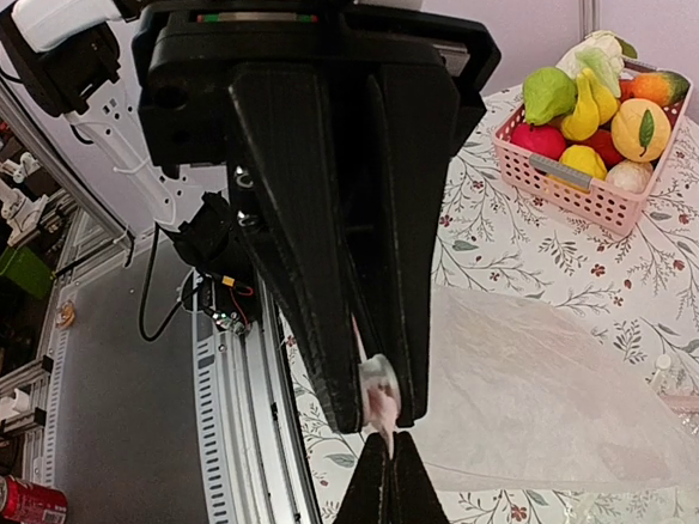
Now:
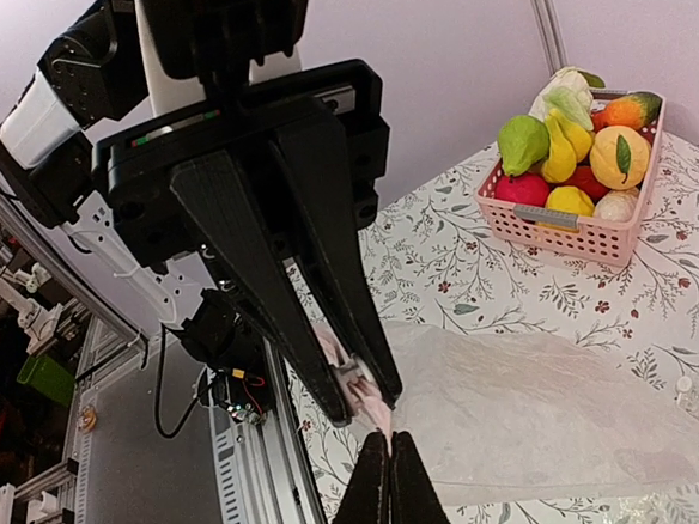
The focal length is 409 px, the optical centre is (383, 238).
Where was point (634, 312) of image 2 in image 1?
[628, 282]
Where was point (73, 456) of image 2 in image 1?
[48, 353]
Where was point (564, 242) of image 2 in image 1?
[572, 199]
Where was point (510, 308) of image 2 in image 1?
[509, 253]
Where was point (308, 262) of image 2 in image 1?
moved
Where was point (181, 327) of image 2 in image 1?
[177, 229]
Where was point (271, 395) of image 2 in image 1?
[257, 305]
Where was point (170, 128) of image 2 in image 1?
[251, 16]
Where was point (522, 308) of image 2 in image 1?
[520, 255]
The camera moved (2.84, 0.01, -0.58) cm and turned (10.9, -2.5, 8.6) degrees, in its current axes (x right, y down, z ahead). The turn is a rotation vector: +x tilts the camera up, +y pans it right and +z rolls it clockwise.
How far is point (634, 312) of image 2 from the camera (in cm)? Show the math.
Same point in image 1: (628, 282)
Lens distortion: too large to triangulate
Estimated depth ≈ 38.6 cm
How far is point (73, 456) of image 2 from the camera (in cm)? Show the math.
Same point in image 1: (48, 353)
Lens distortion: too large to triangulate
Estimated depth ≈ 57.4 cm
